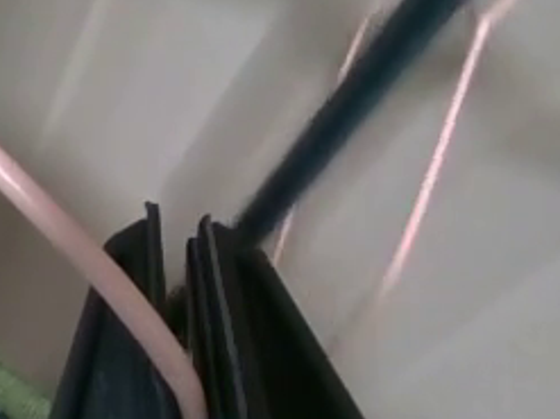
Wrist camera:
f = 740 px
Where along the depth axis is the surface at (100, 168), counting from the camera, in centimetres?
68.5

i need the depth for the surface at (416, 96)
Measure in centimetres.
62.2

Depth to the surface at (429, 238), please. Measure in centimetres.
73.8

Which one is more distant from the lens: the surface at (382, 372) or the surface at (302, 73)?
surface at (382, 372)

Taking depth into account, what's the distance between the surface at (304, 227) and the surface at (456, 112), in centimetres?
17.8

How far is the surface at (304, 227) from me, looking through this camera, in centimetres?
73.4

Estimate the camera's range to the surface at (456, 112). Measure in centimetres.
63.2

How far is the surface at (100, 168) to the surface at (416, 96), in centimetres?
28.0

